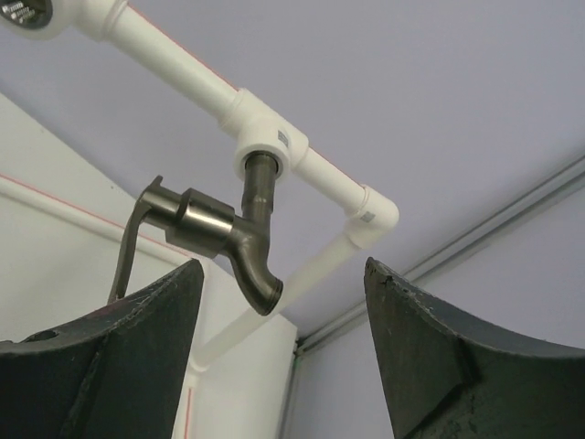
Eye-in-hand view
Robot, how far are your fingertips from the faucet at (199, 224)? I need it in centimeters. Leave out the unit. 4.9
